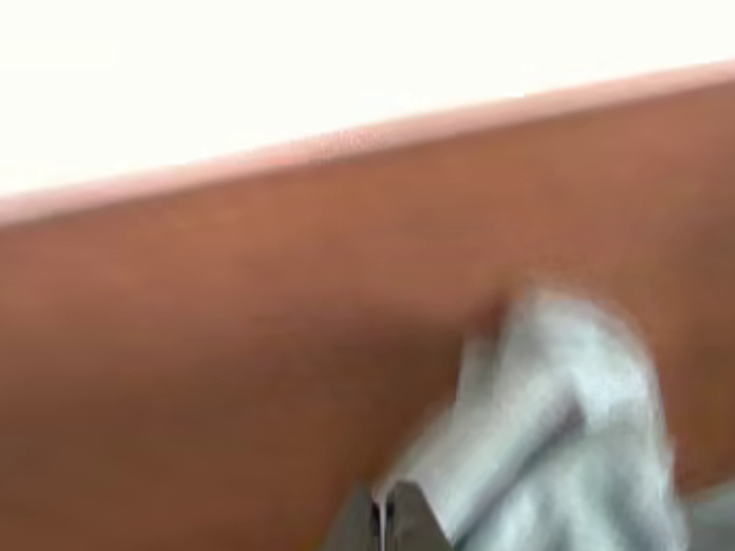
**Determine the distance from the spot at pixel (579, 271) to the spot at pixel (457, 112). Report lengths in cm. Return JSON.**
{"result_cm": 7}

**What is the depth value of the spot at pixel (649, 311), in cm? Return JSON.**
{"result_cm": 22}

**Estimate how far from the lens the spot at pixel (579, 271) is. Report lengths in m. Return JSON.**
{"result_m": 0.22}

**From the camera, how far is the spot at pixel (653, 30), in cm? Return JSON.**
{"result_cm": 26}

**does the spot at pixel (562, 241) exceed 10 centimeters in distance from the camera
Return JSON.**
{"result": true}

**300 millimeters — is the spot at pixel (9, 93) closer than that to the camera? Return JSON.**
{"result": true}

